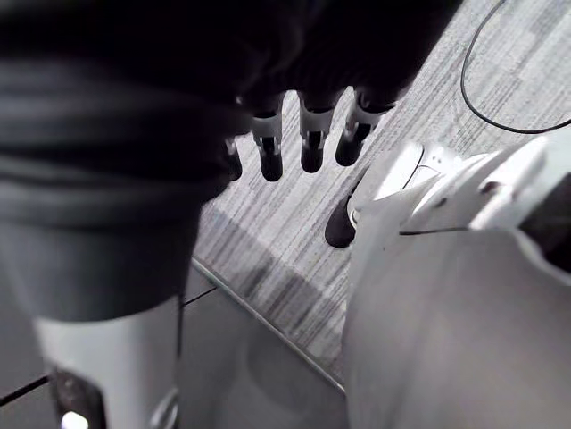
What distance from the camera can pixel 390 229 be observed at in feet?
0.543

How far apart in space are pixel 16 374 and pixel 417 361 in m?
0.239

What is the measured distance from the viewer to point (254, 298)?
660mm

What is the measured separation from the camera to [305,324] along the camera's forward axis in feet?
2.076

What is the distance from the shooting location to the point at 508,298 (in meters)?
0.074

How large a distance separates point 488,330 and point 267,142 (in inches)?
5.05

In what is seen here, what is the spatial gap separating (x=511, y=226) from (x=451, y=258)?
20mm

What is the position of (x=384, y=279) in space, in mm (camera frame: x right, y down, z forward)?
(48, 25, 123)

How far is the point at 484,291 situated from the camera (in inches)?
3.11

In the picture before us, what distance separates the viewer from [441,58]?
21.42 inches

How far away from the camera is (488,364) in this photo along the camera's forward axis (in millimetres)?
69

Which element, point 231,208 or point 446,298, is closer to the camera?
point 446,298

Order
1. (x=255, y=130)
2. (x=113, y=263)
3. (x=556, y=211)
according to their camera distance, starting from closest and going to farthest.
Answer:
(x=113, y=263) < (x=556, y=211) < (x=255, y=130)

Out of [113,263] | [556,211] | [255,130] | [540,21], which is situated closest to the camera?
[113,263]

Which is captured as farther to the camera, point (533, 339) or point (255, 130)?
point (255, 130)

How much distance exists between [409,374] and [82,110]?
10.6cm

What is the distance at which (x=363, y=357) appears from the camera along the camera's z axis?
0.355 ft

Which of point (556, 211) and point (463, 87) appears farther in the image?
point (463, 87)

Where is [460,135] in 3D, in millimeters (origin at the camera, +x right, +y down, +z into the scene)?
(369, -181, 545)

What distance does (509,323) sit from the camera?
7.0 centimetres

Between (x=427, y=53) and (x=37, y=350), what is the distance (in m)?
0.287

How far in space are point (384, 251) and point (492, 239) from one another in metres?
0.062

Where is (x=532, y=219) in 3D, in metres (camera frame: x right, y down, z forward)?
(0.076, -0.002, 0.080)
